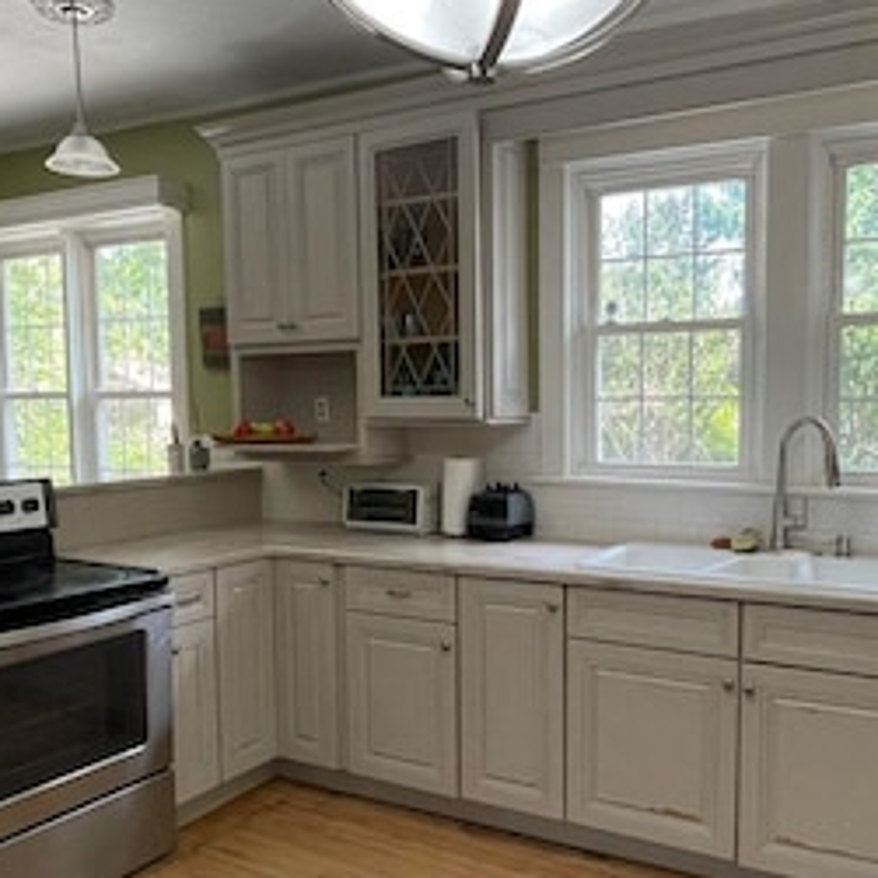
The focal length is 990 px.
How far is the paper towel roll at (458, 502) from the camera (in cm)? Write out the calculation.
Edges: (462, 457), (459, 537)
True span ≈ 28.7 cm
Span in pixels = sqrt((462 - 459)^2 + (537 - 457)^2) = 80 px
Distance = focal length * true span / span in pixels = 990 * 28.7 / 80 = 355.2 cm
